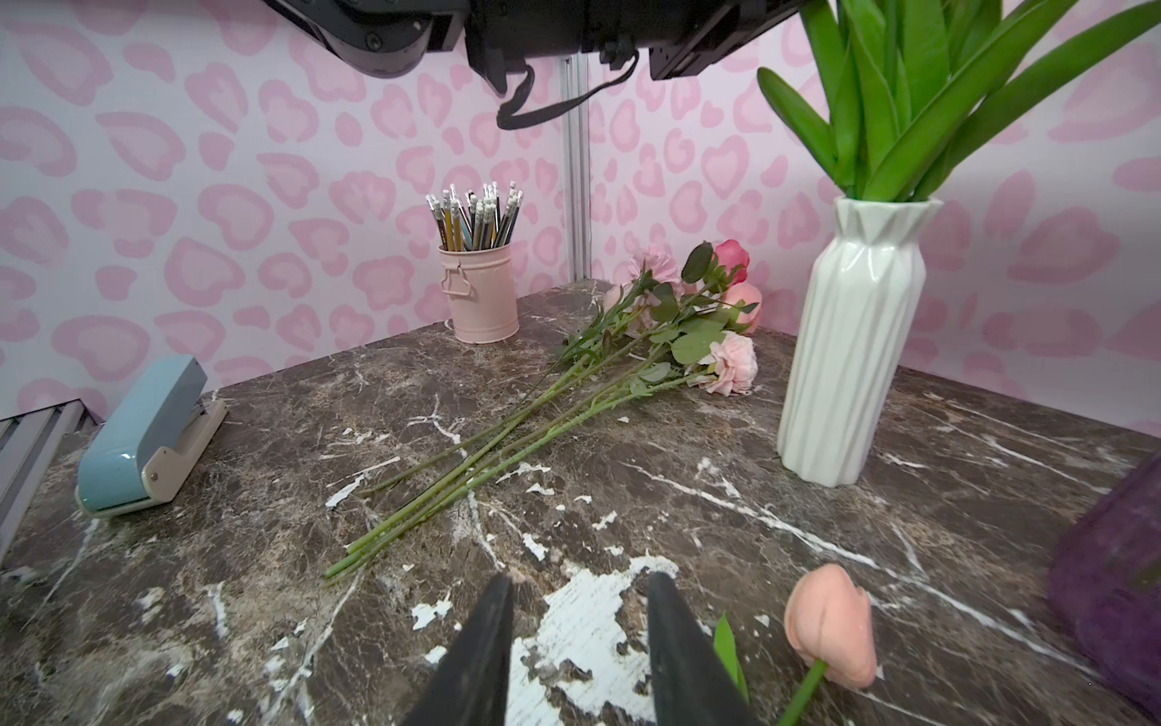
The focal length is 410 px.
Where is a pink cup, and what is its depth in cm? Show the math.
Location: (478, 283)
Endpoints: (474, 251), (483, 343)
Size in pixels = √((483 - 474)² + (343 - 251)²) = 92 px
Actual size ≈ 11.2 cm
Distance from the camera = focal length × actual size / size in pixels = 410 × 11.2 / 92 = 49.9 cm
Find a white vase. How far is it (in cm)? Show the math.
Location: (868, 273)
Endpoints: (816, 483), (886, 203)
Size in pixels = √((886 - 816)² + (483 - 203)²) = 289 px
Actual size ≈ 17.9 cm
Distance from the camera = focal length × actual size / size in pixels = 410 × 17.9 / 289 = 25.4 cm
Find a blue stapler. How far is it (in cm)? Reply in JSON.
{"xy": [139, 460], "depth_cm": 29.4}
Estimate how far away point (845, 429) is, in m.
0.274
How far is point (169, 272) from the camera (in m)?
0.474
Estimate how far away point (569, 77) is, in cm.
69.8
